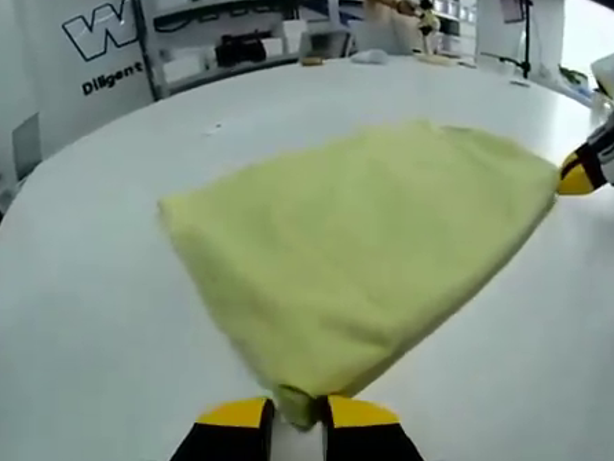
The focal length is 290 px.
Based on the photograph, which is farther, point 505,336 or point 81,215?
point 81,215

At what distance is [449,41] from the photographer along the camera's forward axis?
3.136 metres

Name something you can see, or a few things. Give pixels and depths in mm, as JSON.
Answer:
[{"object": "yellow garment", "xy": [357, 248], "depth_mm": 175}, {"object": "white counter", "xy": [103, 336], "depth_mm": 148}]

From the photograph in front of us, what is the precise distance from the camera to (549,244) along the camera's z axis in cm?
17.9

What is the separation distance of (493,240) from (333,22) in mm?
2639

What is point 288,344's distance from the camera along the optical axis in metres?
0.127

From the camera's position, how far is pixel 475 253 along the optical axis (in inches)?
6.40

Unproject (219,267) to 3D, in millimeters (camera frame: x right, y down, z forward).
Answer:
(-55, 23, 176)

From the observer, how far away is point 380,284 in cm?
15.1

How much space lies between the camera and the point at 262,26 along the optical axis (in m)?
2.329

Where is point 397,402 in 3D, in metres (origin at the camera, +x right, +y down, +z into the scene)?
(0.042, 0.076, 0.111)

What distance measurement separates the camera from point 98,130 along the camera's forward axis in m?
0.711

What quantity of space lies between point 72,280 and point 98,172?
274mm

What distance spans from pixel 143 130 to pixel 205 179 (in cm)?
37.7

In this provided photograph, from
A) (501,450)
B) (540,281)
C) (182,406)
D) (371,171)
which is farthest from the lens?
(371,171)

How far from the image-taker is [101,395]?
4.55 inches

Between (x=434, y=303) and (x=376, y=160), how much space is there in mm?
168

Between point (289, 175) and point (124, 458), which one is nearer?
point (124, 458)
